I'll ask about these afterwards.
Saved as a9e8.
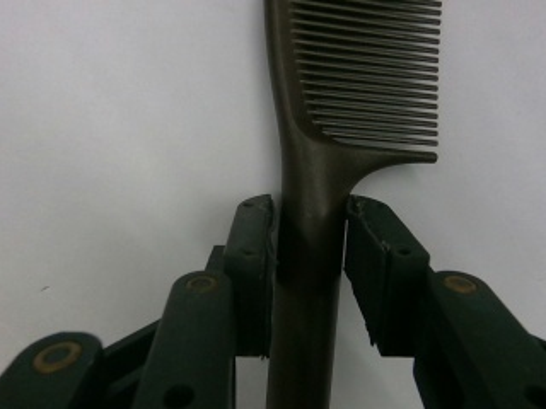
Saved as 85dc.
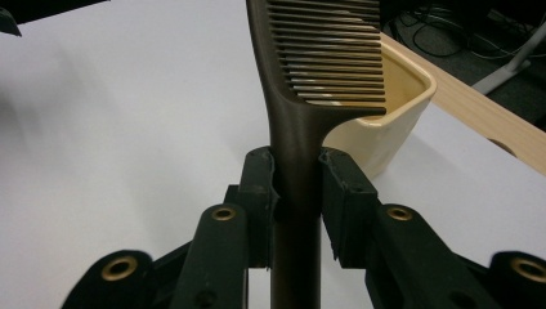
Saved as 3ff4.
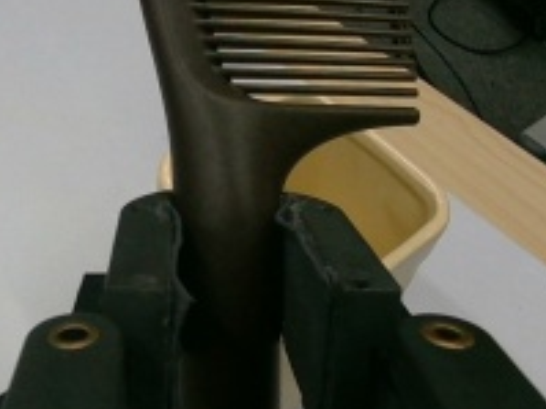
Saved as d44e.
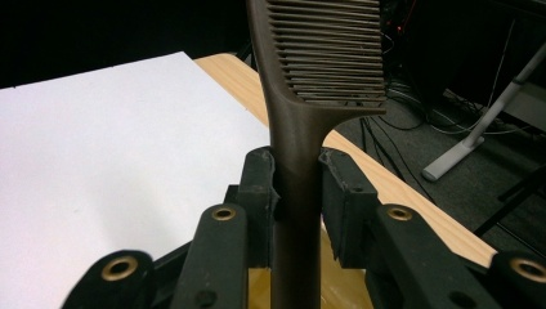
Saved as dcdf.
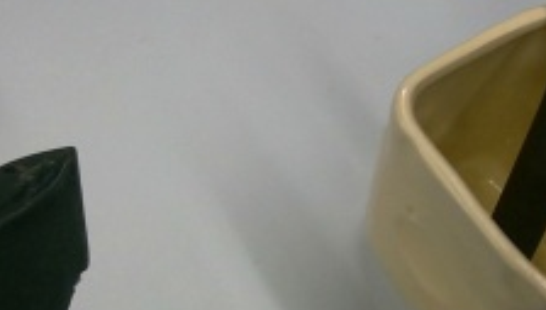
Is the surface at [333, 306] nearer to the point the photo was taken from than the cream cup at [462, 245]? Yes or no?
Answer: no
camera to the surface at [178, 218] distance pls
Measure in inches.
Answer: Maybe 10 inches.
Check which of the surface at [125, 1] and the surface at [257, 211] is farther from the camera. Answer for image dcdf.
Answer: Looks like the surface at [125, 1].
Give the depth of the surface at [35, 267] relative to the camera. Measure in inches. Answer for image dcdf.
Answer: It's about 3 inches away.
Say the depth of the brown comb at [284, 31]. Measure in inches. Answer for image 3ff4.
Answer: Looks like 4 inches.
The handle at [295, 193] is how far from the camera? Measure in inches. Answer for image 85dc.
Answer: Roughly 4 inches.
